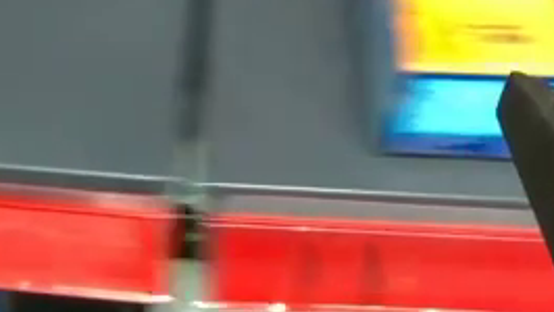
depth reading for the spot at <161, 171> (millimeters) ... 251
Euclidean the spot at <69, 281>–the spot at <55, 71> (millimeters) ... 86
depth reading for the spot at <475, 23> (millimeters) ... 245
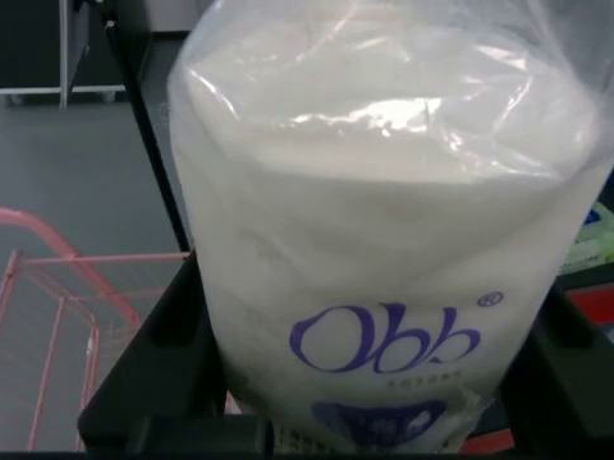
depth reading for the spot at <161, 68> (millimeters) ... 2845
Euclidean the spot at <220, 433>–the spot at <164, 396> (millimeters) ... 14
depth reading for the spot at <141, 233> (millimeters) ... 1824
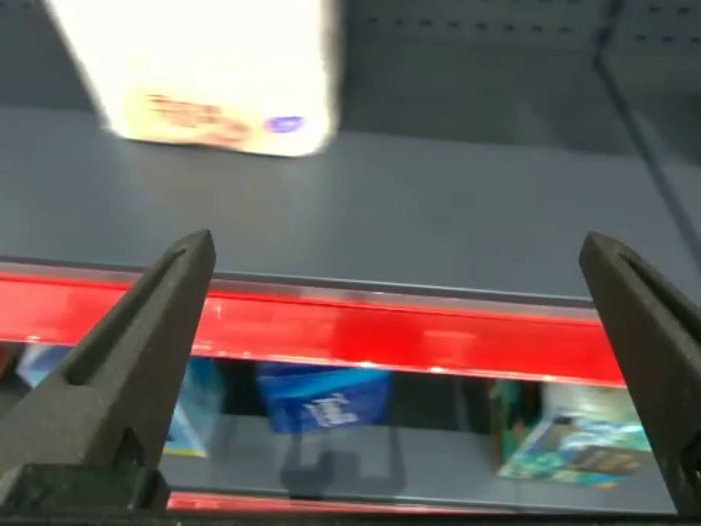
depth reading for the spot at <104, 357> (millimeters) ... 82
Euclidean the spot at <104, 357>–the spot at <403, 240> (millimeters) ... 212
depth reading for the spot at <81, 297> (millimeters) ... 254
